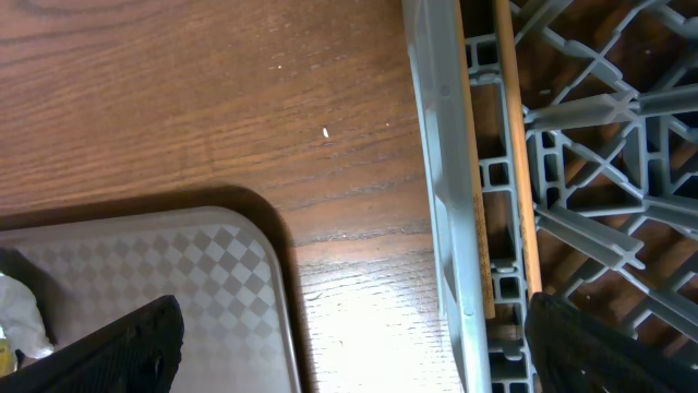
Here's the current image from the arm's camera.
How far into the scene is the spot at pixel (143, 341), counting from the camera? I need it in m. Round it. 0.08 meters
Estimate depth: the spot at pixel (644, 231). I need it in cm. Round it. 20 centimeters
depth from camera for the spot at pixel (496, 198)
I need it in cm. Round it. 21 centimeters
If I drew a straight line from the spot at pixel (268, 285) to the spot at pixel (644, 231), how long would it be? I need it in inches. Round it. 9 inches
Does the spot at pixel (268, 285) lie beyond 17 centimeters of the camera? yes
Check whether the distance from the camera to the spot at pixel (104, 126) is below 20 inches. yes
